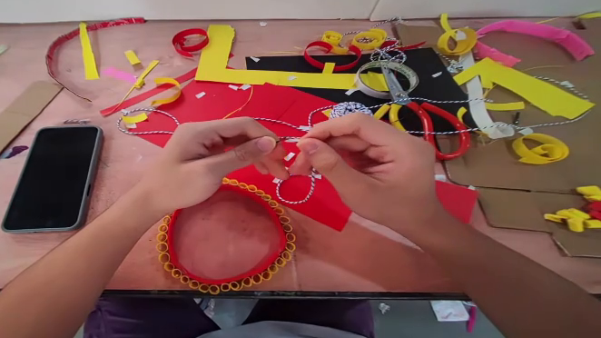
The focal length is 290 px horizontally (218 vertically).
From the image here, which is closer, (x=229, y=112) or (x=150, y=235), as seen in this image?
(x=150, y=235)

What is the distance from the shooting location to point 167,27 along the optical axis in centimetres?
44.1

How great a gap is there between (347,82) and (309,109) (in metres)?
0.097

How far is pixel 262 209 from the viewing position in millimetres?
324

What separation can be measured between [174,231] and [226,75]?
30.3 centimetres

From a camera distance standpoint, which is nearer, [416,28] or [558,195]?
[558,195]

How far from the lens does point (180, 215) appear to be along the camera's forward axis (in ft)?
0.990

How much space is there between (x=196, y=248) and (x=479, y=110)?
16.31 inches

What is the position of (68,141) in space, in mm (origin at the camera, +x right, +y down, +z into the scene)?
(-283, -42, 295)

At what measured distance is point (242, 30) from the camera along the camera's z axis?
476 mm

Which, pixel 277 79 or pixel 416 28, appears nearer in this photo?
pixel 277 79

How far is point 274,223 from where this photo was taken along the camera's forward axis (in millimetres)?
318

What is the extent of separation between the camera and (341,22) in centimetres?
53.7

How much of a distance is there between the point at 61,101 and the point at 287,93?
330 millimetres

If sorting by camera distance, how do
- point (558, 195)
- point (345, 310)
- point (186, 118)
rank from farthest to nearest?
point (345, 310) > point (558, 195) > point (186, 118)

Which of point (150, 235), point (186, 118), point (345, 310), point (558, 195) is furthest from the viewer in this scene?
point (345, 310)

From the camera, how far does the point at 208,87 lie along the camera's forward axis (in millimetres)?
393

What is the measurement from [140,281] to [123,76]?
368 mm

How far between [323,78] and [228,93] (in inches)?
5.90

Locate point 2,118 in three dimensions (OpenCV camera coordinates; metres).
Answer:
(-0.402, -0.088, 0.296)

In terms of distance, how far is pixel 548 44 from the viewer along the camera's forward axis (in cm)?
58.0

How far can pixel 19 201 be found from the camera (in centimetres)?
25.0

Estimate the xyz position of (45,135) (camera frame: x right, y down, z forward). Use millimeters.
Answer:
(-318, -51, 291)
